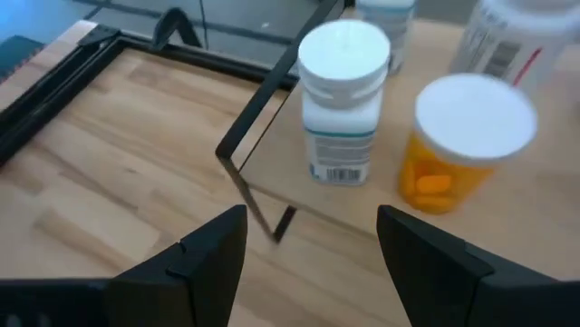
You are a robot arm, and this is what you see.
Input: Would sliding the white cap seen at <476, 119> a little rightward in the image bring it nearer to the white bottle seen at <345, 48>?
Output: No
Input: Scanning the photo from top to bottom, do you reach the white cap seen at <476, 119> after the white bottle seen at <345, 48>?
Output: Yes
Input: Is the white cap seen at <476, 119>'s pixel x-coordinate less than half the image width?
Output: No
